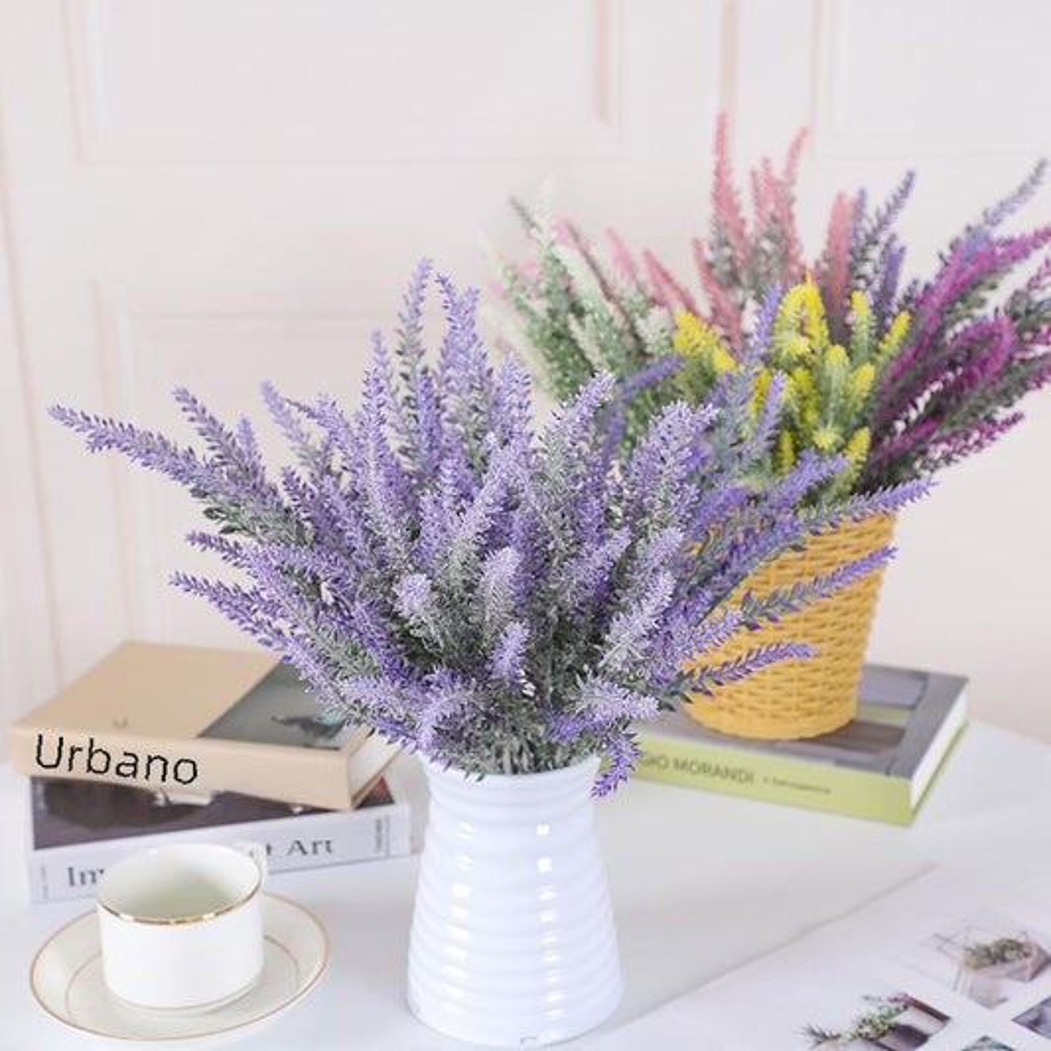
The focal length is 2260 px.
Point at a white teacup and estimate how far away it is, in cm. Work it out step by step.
Position in the image: (182, 925)
Edge pixels: (109, 988), (265, 852)
Size in pixels = sqrt((265 - 109)**2 + (988 - 852)**2) = 207 px
True size ~ 10.1 cm
Depth = focal length * true size / size in pixels = 2260 * 10.1 / 207 = 110.3 cm
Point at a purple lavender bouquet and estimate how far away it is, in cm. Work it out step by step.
Position in the image: (495, 547)
Edge pixels: (52, 411), (868, 570)
Size in pixels = sqrt((868 - 52)**2 + (570 - 411)**2) = 831 px
True size ~ 38.3 cm
Depth = focal length * true size / size in pixels = 2260 * 38.3 / 831 = 104.2 cm
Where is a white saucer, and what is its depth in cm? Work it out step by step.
Position in the image: (121, 1020)
Edge pixels: (34, 992), (326, 965)
Size in pixels = sqrt((326 - 34)**2 + (992 - 965)**2) = 293 px
True size ~ 14.8 cm
Depth = focal length * true size / size in pixels = 2260 * 14.8 / 293 = 114.2 cm
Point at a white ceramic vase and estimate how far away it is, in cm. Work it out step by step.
Position in the image: (513, 910)
Edge pixels: (511, 775), (513, 1046)
Size in pixels = sqrt((513 - 511)**2 + (1046 - 775)**2) = 271 px
True size ~ 13.0 cm
Depth = focal length * true size / size in pixels = 2260 * 13.0 / 271 = 108.4 cm
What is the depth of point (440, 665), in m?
1.030
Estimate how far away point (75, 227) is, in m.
1.807
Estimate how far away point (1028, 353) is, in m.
1.367
